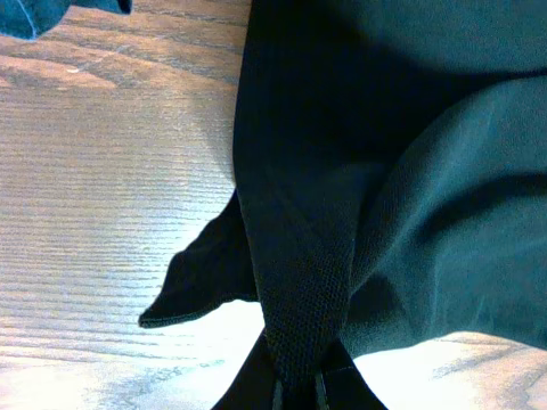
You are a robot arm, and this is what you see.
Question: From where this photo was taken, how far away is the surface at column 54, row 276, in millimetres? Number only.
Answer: 248

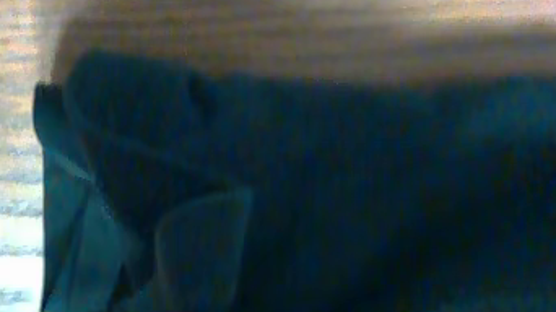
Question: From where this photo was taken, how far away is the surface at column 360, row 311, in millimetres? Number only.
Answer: 196

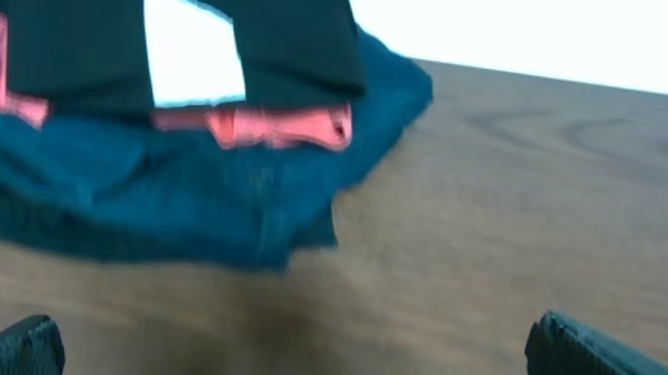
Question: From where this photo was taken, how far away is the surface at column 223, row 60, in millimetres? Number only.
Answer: 258

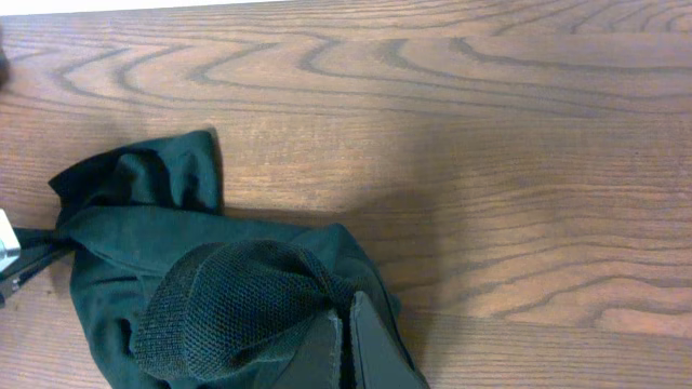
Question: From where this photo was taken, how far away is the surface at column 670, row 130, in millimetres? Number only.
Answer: 319

